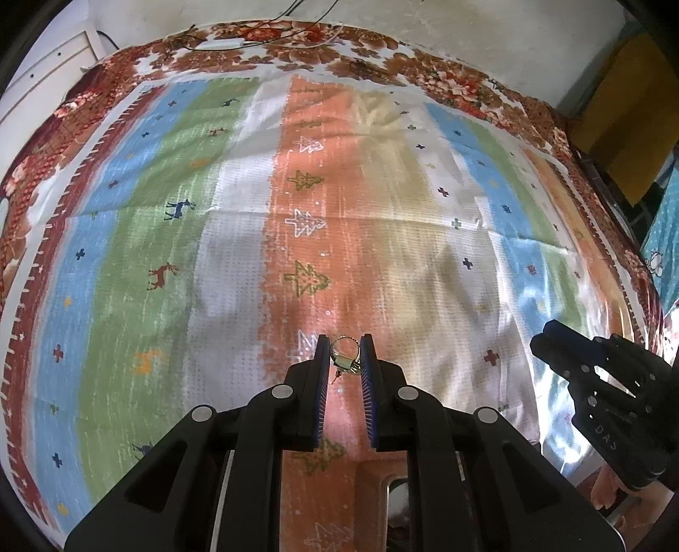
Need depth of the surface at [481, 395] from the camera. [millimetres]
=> 220 millimetres
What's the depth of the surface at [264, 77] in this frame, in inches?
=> 16 inches
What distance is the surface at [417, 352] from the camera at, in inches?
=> 9 inches
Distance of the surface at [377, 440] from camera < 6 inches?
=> yep
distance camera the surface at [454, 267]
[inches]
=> 11 inches
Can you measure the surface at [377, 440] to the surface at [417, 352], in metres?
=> 0.18 metres
